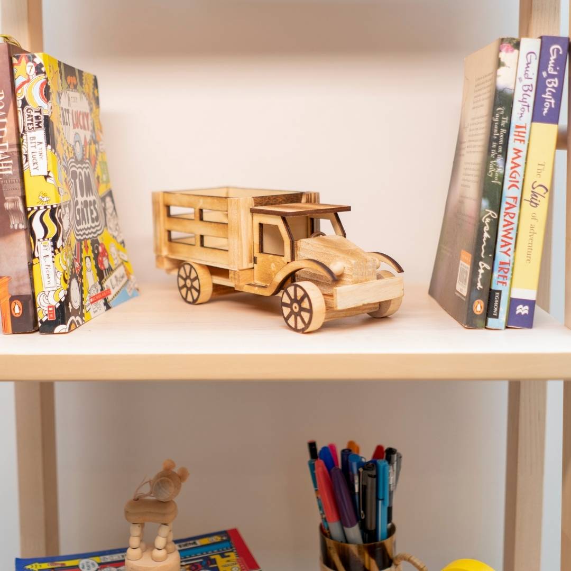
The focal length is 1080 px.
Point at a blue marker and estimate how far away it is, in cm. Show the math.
Pixel: (383, 499)
Edge pixels: (382, 541), (383, 460)
Size in pixels = √((383 − 382)² + (541 − 460)²) = 81 px
Real size ≈ 6.2 cm
Distance from the camera = focal length × real size ÷ size in pixels = 1080 × 6.2 ÷ 81 = 82.7 cm
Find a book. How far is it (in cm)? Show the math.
Pixel: (477, 184)
Edge pixels: (458, 321), (497, 40)
Size in pixels = √((497 − 458)² + (321 − 40)²) = 284 px
Real size ≈ 19.6 cm
Distance from the camera = focal length × real size ÷ size in pixels = 1080 × 19.6 ÷ 284 = 74.5 cm
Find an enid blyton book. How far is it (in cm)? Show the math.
Pixel: (537, 180)
Edge pixels: (519, 326), (555, 38)
Size in pixels = √((555 − 519)² + (326 − 38)²) = 290 px
Real size ≈ 19.6 cm
Distance from the camera = focal length × real size ÷ size in pixels = 1080 × 19.6 ÷ 290 = 73.0 cm
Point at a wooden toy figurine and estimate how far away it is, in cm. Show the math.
Pixel: (271, 252)
Edge pixels: (155, 220), (403, 291)
Size in pixels = √((403 − 155)² + (291 − 220)²) = 258 px
Real size ≈ 18.6 cm
Distance from the camera = focal length × real size ÷ size in pixels = 1080 × 18.6 ÷ 258 = 77.9 cm
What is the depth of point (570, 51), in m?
0.726
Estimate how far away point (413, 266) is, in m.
0.946
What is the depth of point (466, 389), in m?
0.969
